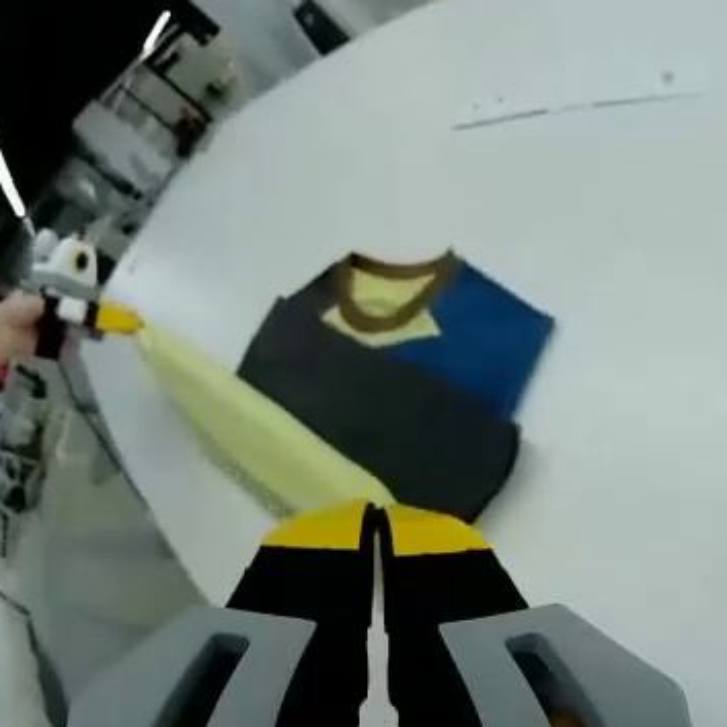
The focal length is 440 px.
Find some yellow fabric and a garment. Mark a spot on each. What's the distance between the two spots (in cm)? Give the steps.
Yellow fabric: at (253, 424), depth ≈ 31.0 cm
Garment: at (440, 317), depth ≈ 33.0 cm
Offset across the image ≈ 16.1 cm
Depth offset = 33.0 − 31.0 = 2.0 cm
Total distance = √(offset across the image² + depth offset²) = √(16.1² + 2.0²) = 16.2 cm
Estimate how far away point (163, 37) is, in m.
4.848
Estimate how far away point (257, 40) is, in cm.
274.3
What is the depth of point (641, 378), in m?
0.214
